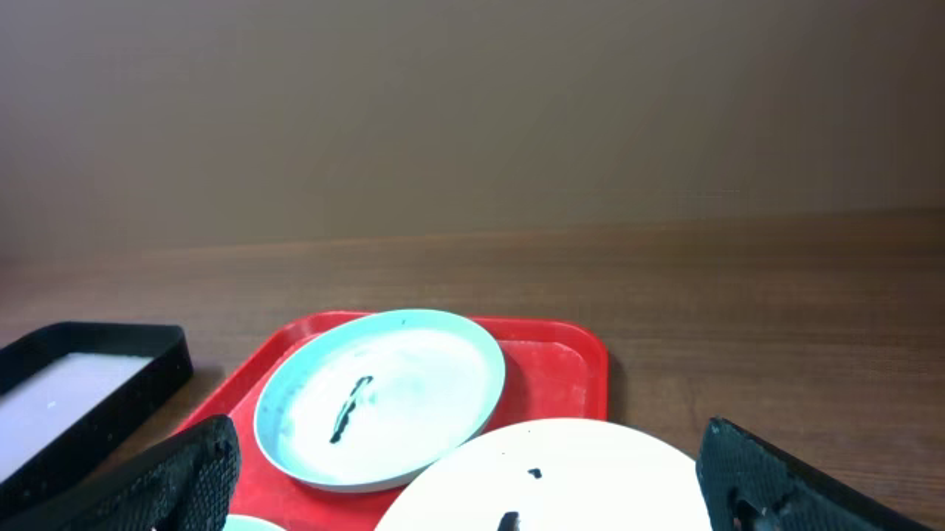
side offset from the gripper to the back blue plate near x=380, y=397 (centimetres) = 7.0 left
the back blue plate near x=380, y=397 offset from the fingertips along pointing direction (centimetres) = 22.4
in-plane offset from the tool axis to the white plate near x=569, y=480 (centimetres) = 5.7 right; 15.5 down
fingers to the white plate near x=569, y=480 forward along the approach axis (centimetres) = 12.5
